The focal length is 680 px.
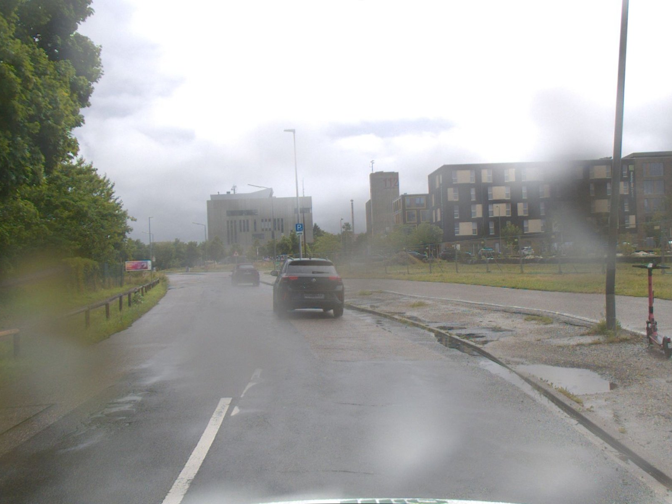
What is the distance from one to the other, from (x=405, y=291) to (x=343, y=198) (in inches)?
510

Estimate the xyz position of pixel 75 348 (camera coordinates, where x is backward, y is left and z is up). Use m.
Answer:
(-12.96, 4.90, -1.74)

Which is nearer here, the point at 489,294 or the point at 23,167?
the point at 23,167

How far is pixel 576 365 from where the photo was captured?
366 inches

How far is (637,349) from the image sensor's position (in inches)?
391

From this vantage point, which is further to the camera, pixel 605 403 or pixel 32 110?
pixel 32 110

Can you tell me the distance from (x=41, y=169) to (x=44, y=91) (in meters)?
1.68

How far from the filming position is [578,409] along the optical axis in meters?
6.68

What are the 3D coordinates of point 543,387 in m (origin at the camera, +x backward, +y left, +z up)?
(-7.79, -2.41, -1.50)

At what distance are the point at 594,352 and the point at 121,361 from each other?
732 cm

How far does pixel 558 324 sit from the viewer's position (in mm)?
13726

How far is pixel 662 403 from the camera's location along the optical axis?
666 centimetres

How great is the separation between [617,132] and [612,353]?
340cm

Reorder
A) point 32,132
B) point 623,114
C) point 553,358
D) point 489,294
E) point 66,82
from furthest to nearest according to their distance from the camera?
point 489,294 → point 66,82 → point 32,132 → point 623,114 → point 553,358

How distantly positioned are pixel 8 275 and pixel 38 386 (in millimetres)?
19348

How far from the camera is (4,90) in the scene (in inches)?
527

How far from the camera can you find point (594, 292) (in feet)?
61.0

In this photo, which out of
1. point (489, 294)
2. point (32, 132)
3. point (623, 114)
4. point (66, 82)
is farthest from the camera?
point (489, 294)

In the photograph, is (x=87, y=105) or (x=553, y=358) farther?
(x=87, y=105)

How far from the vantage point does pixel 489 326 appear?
14408 millimetres

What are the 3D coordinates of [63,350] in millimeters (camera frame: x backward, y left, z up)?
(-12388, 4907, -1690)

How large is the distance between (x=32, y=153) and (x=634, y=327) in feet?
41.6

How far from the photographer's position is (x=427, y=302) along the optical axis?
70.6ft
